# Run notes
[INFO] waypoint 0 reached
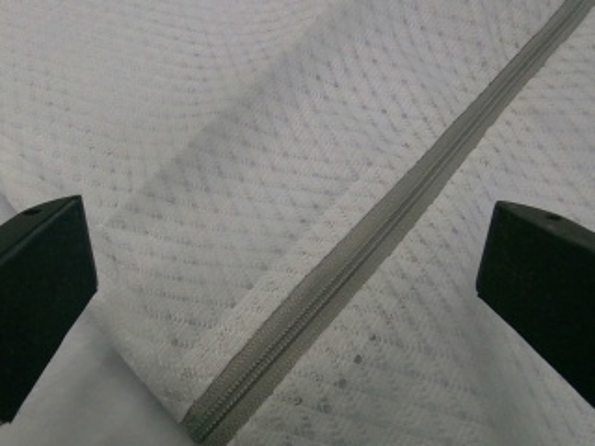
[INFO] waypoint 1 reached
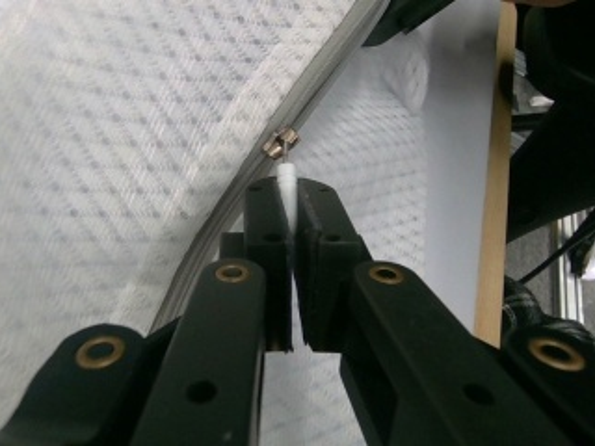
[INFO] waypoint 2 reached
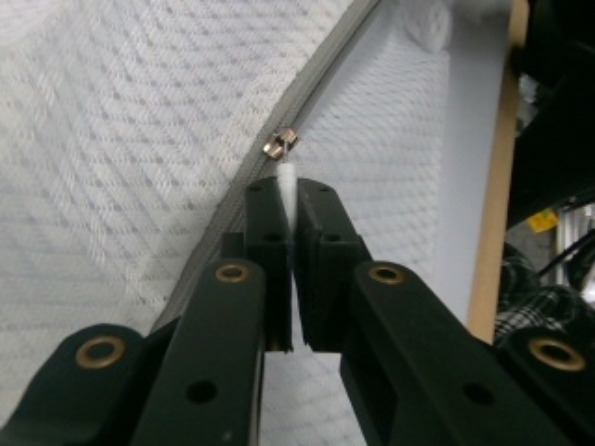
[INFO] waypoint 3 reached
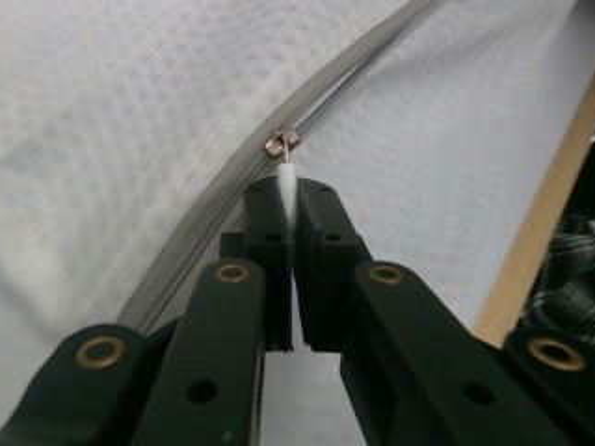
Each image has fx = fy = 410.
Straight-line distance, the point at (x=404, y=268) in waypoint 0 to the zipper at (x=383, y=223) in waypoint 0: 0.6 in.
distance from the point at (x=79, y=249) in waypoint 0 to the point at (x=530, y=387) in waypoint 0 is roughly 4.8 in
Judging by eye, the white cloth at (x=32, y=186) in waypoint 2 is 4.7 in from the camera.
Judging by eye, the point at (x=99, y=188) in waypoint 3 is 4.7 in from the camera.
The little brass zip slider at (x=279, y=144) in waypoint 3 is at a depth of 5.9 in.
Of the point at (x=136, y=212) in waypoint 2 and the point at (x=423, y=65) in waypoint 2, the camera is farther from the point at (x=423, y=65) in waypoint 2.
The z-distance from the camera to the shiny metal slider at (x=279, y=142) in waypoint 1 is 5.9 in.
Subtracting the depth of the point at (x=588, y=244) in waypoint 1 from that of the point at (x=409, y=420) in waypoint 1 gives -43.1 in.
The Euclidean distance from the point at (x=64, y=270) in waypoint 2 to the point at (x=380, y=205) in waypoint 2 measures 5.0 in.
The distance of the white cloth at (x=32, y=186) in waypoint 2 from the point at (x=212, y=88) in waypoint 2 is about 3.1 in.
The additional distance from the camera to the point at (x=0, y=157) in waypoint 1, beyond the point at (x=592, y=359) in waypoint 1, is 2.3 in.
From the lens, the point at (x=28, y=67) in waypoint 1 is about 5.2 in away.
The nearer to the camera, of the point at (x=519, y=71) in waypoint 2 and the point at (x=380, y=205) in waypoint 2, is the point at (x=380, y=205) in waypoint 2.
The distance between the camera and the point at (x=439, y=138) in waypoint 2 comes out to 8.6 in.
